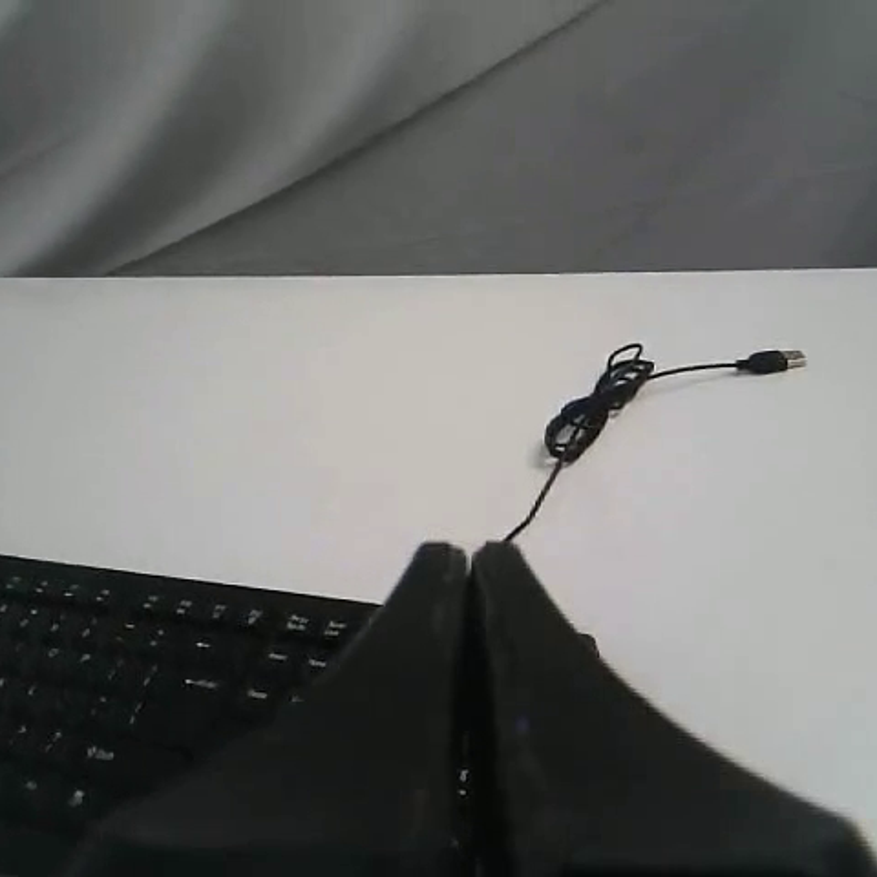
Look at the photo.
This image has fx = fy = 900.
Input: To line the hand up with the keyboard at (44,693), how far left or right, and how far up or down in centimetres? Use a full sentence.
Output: For a straight-on approach to the keyboard, shift the end effector 18.1 cm to the left and 18.8 cm down.
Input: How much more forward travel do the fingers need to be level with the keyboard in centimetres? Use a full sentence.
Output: The forward offset of the keyboard from the gripper's fingertips along the approach axis is 23.4 cm.
